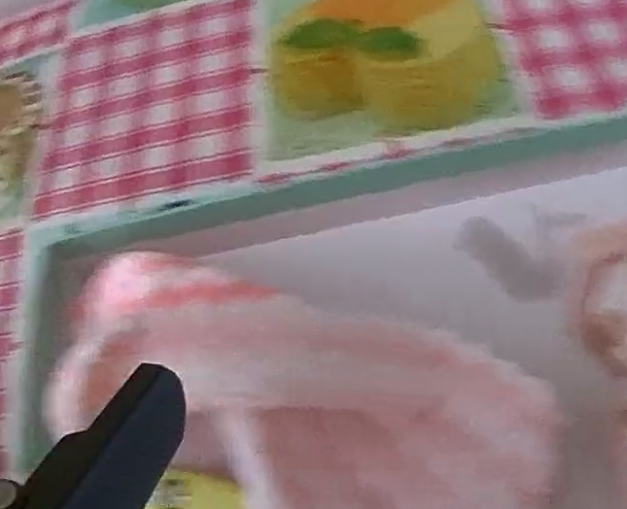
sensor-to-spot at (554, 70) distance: 23.6 cm.
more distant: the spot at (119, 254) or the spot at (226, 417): The spot at (119, 254).
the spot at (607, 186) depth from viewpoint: 20.5 cm.
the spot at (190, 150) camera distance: 26.2 cm.
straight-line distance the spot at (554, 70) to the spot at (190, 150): 16.6 cm.
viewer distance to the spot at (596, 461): 16.7 cm.
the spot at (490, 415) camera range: 16.1 cm.
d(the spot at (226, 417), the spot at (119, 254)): 10.1 cm.
